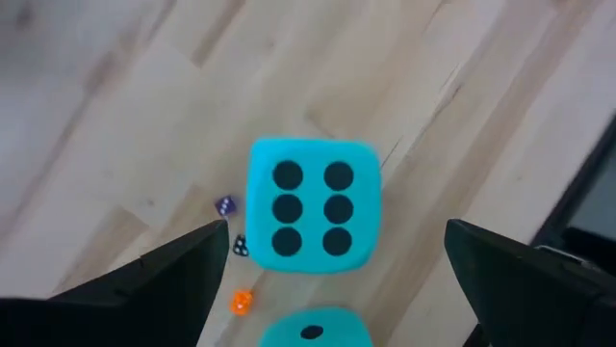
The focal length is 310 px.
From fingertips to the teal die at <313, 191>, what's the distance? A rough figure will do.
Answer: I'd put it at 7 cm.
